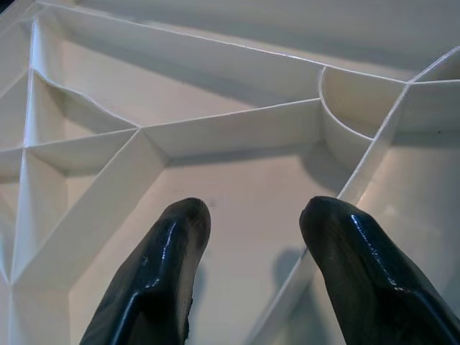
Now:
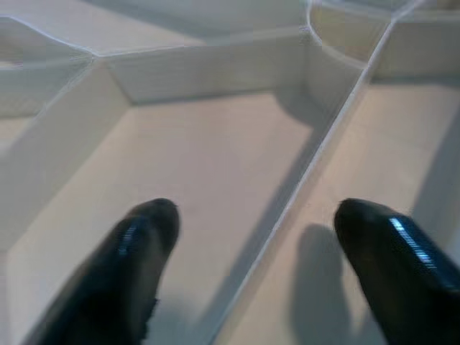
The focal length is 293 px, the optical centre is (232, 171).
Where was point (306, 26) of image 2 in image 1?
moved
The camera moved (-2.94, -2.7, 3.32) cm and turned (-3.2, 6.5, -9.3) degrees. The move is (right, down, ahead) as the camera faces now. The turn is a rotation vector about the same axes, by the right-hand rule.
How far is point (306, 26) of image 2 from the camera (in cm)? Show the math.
Match in image 1: it moved, so can't triangulate
Estimated depth ≈ 13.3 cm
